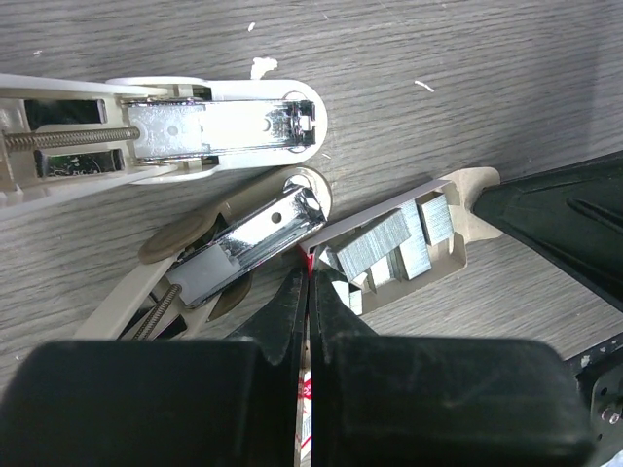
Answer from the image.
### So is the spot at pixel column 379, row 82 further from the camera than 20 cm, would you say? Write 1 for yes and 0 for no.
0

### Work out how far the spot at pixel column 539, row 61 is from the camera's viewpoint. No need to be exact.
~17 cm

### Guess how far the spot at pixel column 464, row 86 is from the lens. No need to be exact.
~16 cm

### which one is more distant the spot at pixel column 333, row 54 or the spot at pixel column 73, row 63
The spot at pixel column 333, row 54

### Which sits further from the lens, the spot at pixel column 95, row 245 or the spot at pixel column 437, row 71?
The spot at pixel column 437, row 71

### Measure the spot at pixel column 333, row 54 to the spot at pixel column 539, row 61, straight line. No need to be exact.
~10 cm

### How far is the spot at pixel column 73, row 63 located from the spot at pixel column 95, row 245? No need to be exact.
~5 cm

